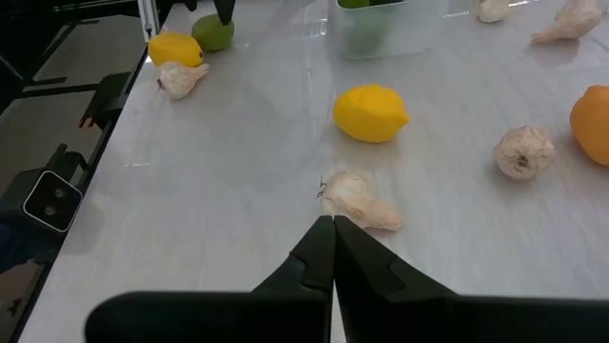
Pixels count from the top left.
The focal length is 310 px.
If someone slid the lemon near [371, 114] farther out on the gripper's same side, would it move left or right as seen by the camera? Right.
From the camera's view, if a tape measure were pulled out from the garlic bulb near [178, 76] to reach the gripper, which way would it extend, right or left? Right.
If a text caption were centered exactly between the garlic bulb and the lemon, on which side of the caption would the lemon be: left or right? Right.
